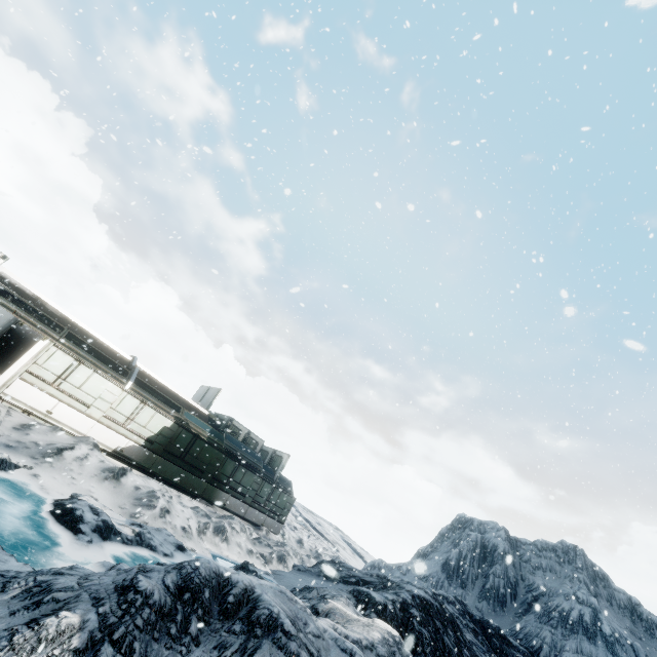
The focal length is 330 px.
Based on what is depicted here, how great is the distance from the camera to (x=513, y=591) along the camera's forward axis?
2697 cm

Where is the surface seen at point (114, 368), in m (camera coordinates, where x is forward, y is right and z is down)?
(20.12, -13.11, 2.42)

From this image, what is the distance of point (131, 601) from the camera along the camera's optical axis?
375 cm

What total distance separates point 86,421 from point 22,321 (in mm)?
5139

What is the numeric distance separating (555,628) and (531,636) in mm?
1718

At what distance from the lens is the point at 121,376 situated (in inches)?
671

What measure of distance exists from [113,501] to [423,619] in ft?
40.6

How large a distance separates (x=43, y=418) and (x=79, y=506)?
817cm

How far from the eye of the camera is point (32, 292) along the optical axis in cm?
1653

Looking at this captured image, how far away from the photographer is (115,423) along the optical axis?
1617cm

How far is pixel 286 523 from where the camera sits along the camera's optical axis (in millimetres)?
33125

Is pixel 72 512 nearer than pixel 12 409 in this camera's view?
Yes

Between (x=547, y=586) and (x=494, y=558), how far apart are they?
408cm

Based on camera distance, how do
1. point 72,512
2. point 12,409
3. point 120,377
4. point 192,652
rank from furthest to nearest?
point 120,377 > point 12,409 > point 72,512 > point 192,652

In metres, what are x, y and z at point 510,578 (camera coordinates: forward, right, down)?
(27.77, 15.40, 21.13)

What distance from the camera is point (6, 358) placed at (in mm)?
13641

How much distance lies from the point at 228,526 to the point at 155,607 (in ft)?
46.6

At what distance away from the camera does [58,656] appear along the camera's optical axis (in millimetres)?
3094

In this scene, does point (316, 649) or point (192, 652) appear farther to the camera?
point (316, 649)

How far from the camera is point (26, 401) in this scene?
547 inches

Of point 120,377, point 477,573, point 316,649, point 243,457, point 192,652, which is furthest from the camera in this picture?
point 477,573

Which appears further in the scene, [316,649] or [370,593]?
[370,593]

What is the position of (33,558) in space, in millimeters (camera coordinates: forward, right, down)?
(6016, -5405, 4220)
